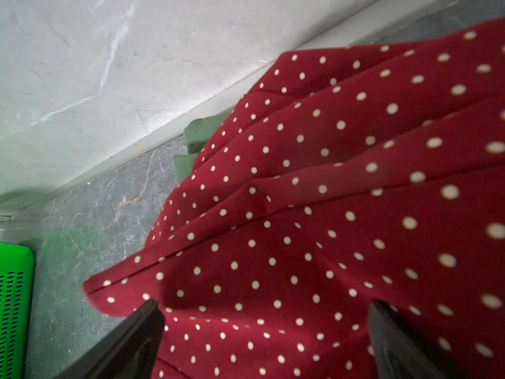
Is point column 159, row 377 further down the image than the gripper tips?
Yes.
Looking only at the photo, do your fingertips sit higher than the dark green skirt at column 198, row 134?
No.
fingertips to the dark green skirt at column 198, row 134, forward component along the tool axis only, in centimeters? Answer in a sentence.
For the fingertips to be even with the dark green skirt at column 198, row 134, the arm must advance 12.4 cm.
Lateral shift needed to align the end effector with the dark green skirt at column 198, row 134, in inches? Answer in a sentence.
The TCP must translate sideways to align with the dark green skirt at column 198, row 134, by 2.4 in to the left.
